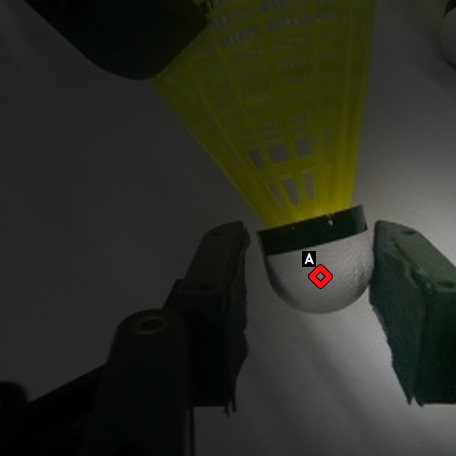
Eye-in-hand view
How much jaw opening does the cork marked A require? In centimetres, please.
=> 2.0 cm
